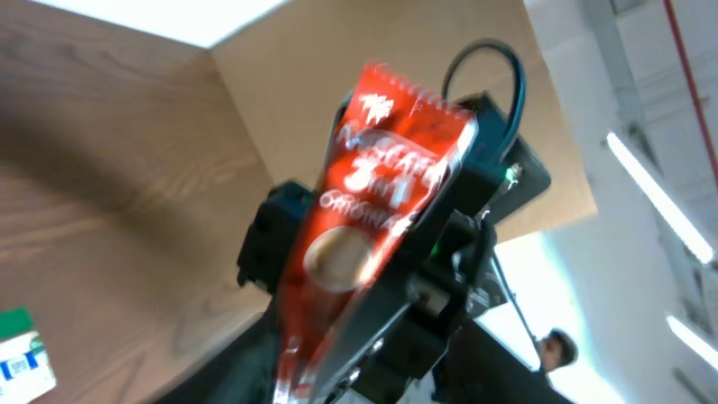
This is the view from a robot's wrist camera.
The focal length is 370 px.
**Check the distance from my fingertips to the packet at 402,136.**
54 millimetres

